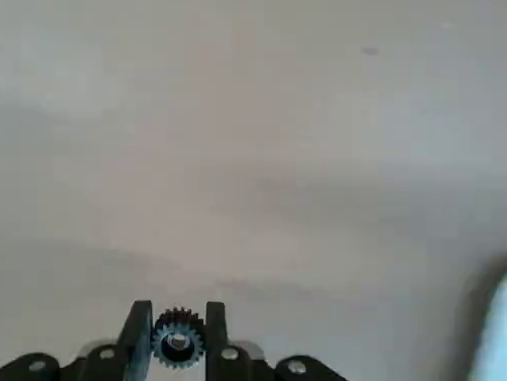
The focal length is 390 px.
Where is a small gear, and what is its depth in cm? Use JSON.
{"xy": [177, 331], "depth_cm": 15.3}
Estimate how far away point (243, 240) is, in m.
0.219
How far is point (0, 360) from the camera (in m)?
0.235
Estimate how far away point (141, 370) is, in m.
0.124
